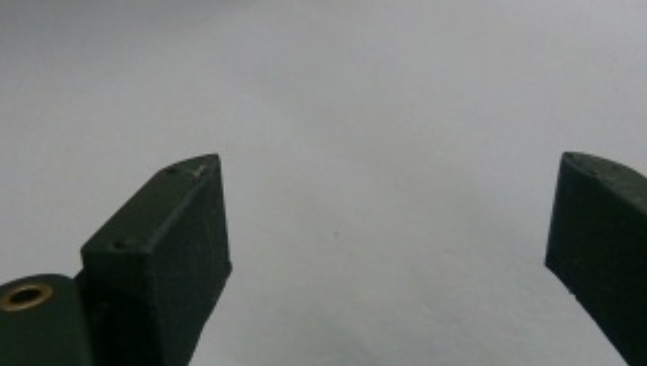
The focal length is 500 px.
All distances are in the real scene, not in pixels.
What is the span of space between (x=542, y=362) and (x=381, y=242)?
6.5 cm

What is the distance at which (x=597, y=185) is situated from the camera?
0.284 ft

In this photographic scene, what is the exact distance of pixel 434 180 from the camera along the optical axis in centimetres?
19.5

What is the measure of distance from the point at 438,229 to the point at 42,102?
0.547 ft

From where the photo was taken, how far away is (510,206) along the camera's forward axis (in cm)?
19.0

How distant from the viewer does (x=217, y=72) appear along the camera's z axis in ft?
0.74

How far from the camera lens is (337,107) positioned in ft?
0.71

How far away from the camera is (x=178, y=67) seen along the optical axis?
0.23m

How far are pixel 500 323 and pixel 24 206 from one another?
0.17 meters

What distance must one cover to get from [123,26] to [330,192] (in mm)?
134

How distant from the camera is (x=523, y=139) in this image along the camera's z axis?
211mm

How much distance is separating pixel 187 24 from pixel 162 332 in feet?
0.66

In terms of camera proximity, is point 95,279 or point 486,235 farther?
point 486,235

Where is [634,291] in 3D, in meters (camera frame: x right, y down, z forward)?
(0.051, 0.018, 0.078)

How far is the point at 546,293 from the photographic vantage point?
0.17 m

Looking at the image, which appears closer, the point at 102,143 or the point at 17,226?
the point at 17,226

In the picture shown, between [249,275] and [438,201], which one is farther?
[438,201]

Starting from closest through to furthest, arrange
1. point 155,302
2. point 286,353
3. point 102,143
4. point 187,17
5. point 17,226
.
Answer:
point 155,302
point 286,353
point 17,226
point 102,143
point 187,17

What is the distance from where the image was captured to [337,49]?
0.787ft

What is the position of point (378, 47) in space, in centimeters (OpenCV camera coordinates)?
(2.7, -6.5, 24.2)

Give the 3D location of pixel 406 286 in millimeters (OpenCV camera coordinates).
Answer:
(28, 35, 168)

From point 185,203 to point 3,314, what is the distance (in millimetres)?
29

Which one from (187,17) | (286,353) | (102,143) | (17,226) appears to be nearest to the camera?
(286,353)
